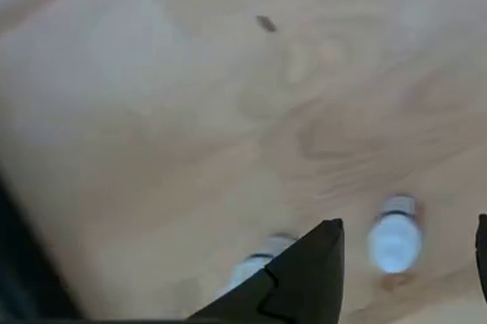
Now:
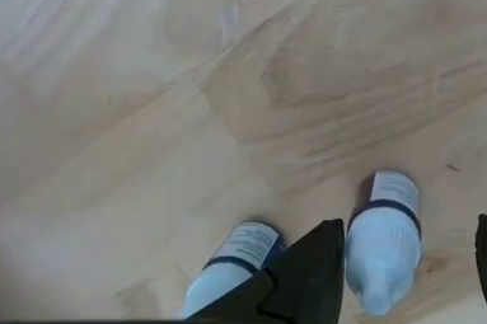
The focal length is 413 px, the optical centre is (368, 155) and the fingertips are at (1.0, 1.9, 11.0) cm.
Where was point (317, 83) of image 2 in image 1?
[344, 141]
